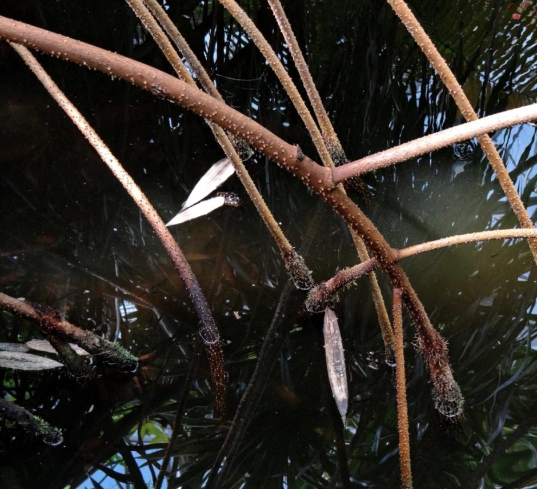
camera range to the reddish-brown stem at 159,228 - 0.814 m
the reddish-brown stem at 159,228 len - 0.390 m
